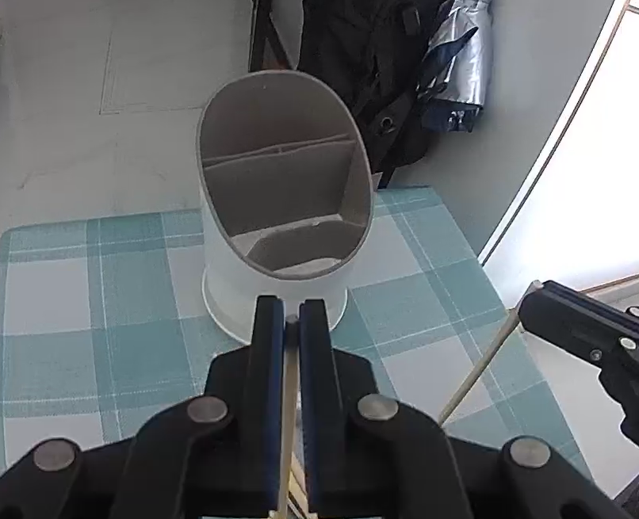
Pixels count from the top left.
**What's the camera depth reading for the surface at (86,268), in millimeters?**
It's roughly 386 mm from the lens.

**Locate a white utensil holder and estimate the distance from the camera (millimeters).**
(279,202), 325 mm

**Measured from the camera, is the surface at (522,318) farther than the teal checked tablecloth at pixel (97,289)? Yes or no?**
no

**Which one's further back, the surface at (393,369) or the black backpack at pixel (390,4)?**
The more distant is the black backpack at pixel (390,4).

